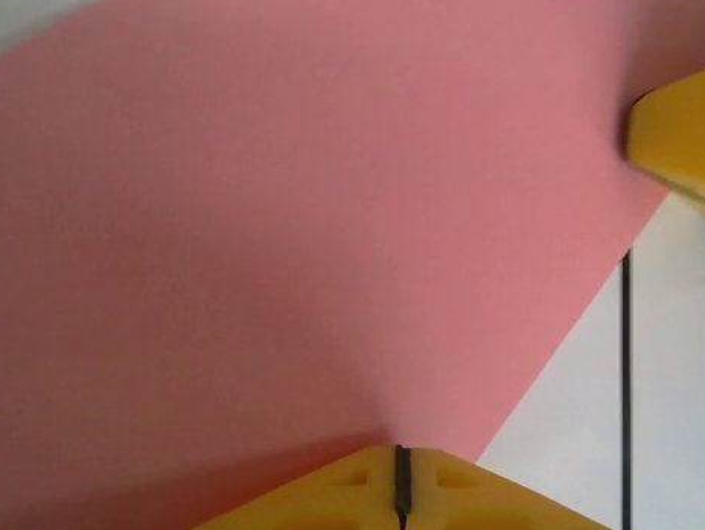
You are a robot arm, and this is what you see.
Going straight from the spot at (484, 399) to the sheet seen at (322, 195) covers 5 cm.
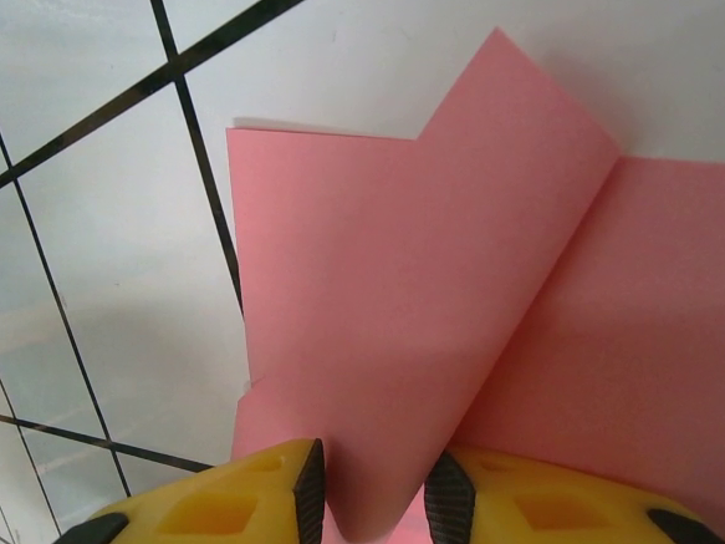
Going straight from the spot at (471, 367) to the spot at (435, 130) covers 3 cm.
